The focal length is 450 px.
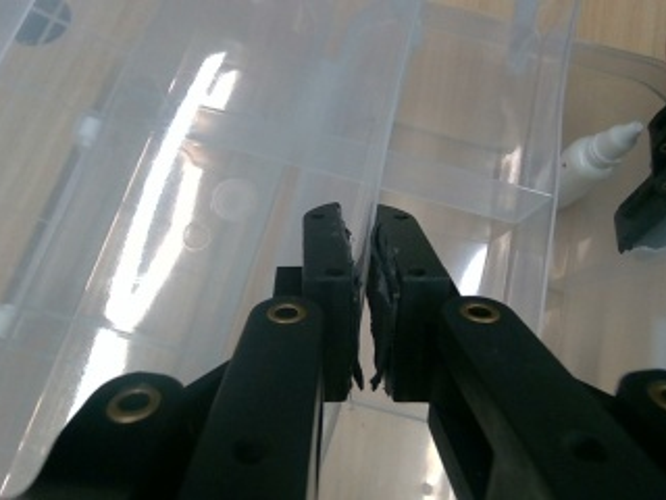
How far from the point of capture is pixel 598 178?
0.901ft

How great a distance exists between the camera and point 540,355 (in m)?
0.067

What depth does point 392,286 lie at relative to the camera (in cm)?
8.8

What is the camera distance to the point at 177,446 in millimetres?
57

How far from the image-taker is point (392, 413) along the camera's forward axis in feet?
0.914

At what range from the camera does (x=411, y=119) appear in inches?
13.24

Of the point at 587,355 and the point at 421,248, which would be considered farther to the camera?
the point at 587,355

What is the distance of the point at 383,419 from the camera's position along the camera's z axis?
0.277 metres

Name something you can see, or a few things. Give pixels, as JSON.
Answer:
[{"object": "clear box", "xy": [194, 157]}]

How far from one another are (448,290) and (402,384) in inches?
0.83

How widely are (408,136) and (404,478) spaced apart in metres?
0.228

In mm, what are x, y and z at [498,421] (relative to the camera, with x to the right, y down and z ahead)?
(21, 21, 57)

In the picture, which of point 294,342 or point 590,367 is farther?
point 590,367

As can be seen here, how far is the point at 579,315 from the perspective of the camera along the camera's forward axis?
0.303 m

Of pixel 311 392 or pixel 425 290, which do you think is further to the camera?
pixel 425 290

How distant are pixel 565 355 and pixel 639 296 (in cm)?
6.9

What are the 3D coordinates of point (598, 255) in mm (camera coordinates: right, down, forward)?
(183, 4, 315)
